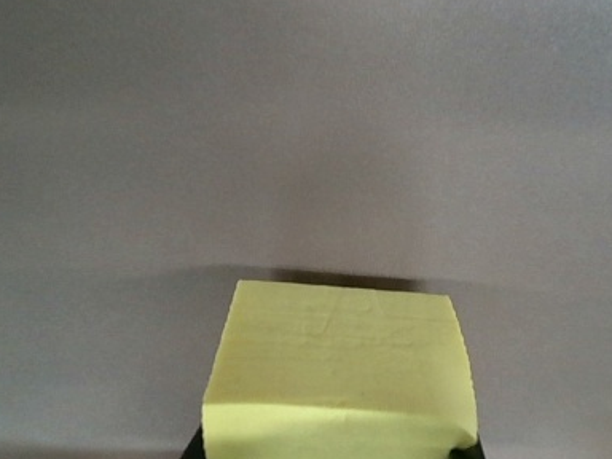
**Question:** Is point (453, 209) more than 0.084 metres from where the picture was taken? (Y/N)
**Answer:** Y

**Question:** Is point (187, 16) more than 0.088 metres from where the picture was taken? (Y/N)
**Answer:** Y

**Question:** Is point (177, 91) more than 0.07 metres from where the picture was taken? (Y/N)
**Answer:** Y

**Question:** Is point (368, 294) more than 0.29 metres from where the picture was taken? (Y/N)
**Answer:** N

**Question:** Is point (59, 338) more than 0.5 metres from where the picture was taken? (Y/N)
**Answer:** N

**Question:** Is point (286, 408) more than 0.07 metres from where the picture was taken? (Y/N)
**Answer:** Y

